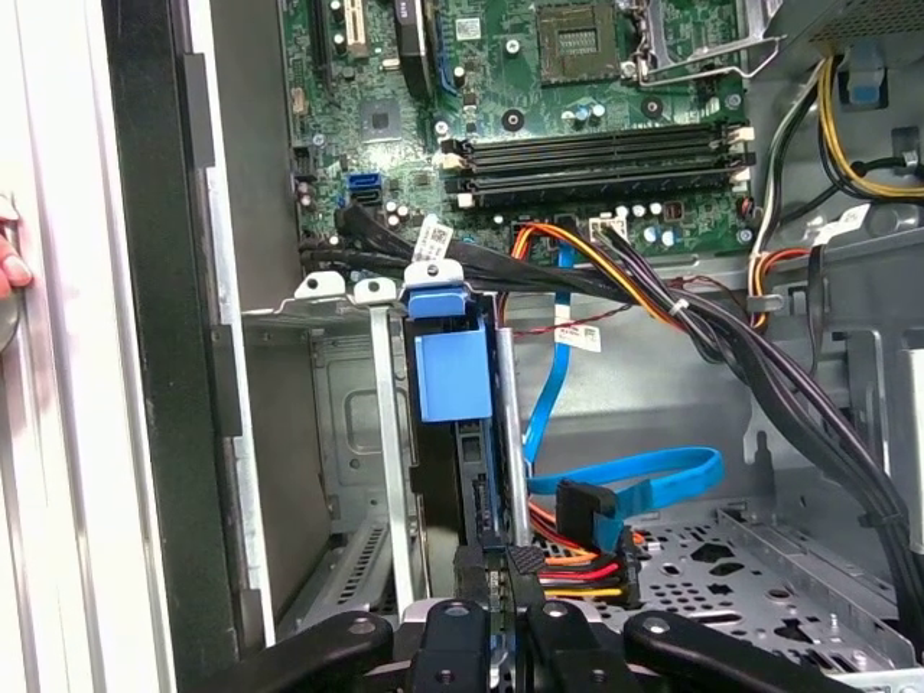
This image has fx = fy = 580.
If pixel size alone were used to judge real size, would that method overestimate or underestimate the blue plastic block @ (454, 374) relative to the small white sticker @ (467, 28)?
overestimate
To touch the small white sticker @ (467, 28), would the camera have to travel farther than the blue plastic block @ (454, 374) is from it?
yes
